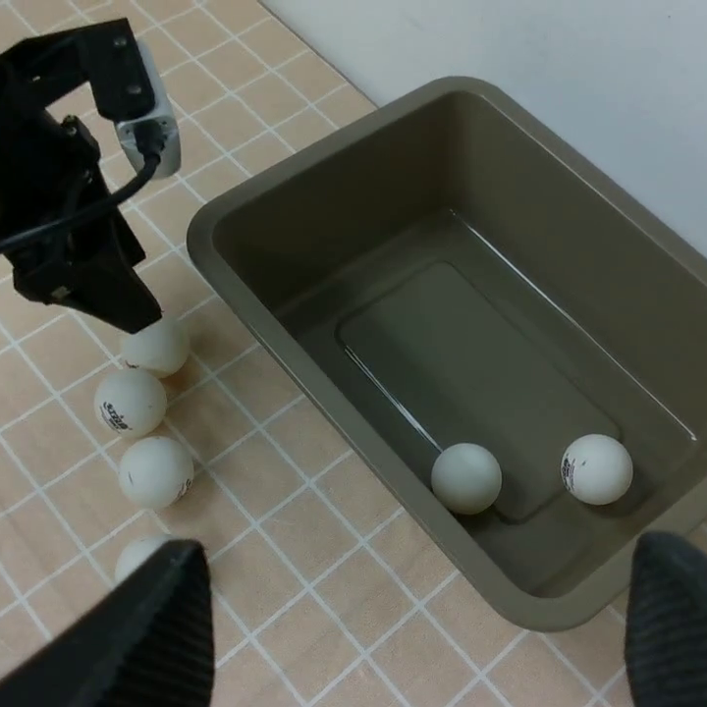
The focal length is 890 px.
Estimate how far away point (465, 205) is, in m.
0.617
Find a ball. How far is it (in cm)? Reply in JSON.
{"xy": [467, 467], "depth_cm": 49.1}
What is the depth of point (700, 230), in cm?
50.4
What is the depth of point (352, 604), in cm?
48.5
